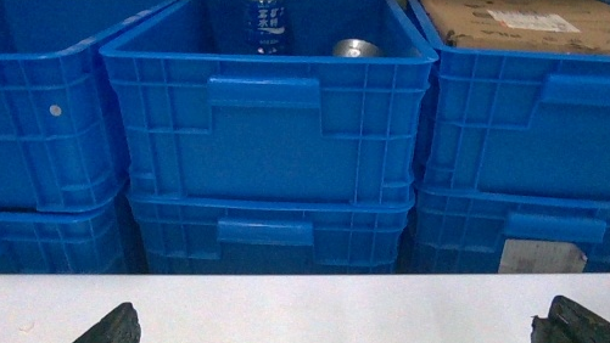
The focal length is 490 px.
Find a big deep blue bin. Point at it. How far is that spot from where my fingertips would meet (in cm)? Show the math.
Where the fingertips would meet: pixel (343, 310), depth ~ 10.0 cm
Big deep blue bin: pixel (309, 125), depth ~ 47.5 cm
Forward = object depth - fingertip depth = 47.5 - 10.0 = 37.5 cm
Right of the fingertips ~ 0.0 cm
Down from the fingertips ~ -9.3 cm
Distance = sqrt(forward**2 + right**2 + down**2) = sqrt(37.5**2 + 0.0**2 + (-9.3)**2) = 38.6 cm
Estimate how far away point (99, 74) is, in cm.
46.9
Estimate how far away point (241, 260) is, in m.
0.56
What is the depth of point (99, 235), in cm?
51.4
